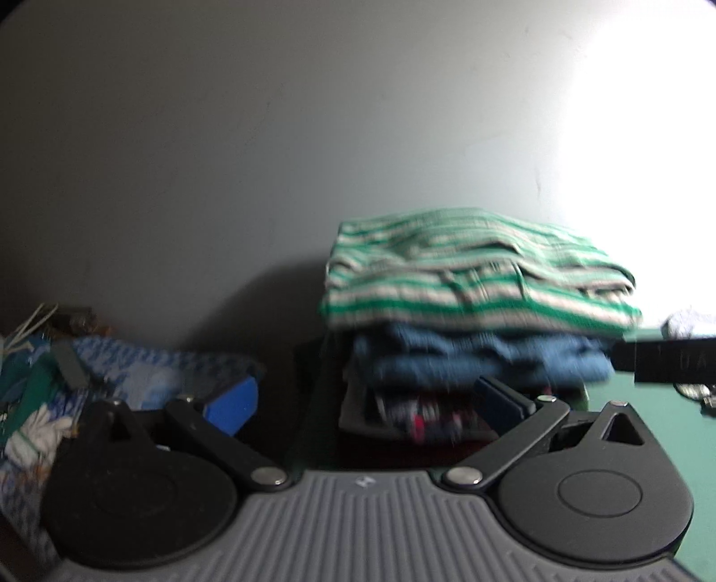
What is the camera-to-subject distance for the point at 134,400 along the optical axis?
1.371ft

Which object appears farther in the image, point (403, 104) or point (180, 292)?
point (180, 292)

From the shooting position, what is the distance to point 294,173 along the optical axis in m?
0.39

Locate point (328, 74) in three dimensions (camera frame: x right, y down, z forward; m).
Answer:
(-0.046, -0.257, 0.319)

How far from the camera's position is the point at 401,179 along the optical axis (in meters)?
0.38

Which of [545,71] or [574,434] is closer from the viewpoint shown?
[574,434]

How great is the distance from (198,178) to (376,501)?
0.46 metres

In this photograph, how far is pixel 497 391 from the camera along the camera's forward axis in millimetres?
119

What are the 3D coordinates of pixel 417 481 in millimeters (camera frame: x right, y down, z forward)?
(10, 37, 59)

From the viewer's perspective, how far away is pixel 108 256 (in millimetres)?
478

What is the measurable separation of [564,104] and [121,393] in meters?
0.77

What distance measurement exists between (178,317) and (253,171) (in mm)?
305

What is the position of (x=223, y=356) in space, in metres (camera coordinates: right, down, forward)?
(-0.246, 0.100, 0.526)

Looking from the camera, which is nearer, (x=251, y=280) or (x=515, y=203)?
(x=515, y=203)

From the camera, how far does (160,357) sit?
52.3cm

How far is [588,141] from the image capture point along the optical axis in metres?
0.32

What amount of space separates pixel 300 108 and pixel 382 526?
0.41 metres

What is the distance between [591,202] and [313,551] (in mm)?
470

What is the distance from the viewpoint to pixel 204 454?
6.8cm

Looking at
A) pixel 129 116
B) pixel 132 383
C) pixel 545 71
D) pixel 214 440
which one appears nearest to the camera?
pixel 214 440

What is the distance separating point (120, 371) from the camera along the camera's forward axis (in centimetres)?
47.7

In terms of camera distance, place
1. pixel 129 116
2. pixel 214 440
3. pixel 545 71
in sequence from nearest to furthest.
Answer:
pixel 214 440 → pixel 545 71 → pixel 129 116

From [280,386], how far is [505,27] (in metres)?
0.63
